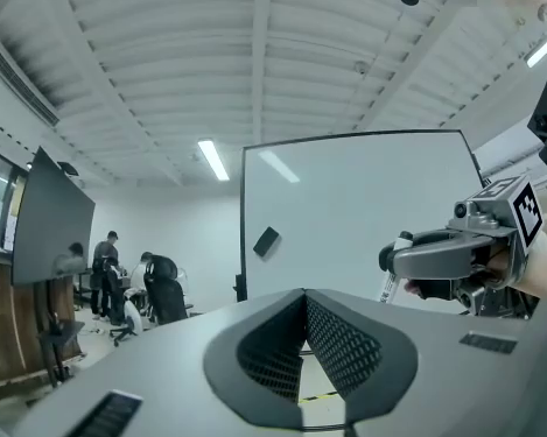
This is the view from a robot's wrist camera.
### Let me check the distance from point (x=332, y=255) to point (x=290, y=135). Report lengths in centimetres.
239.0 centimetres.

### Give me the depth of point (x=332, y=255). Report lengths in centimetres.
63.1 centimetres.

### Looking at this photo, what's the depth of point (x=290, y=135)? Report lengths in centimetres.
254.5 centimetres.

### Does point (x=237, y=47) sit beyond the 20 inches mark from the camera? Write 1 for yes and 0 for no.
1

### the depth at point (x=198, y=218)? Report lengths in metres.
3.655 metres.

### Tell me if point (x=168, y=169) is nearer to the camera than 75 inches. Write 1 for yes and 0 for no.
0

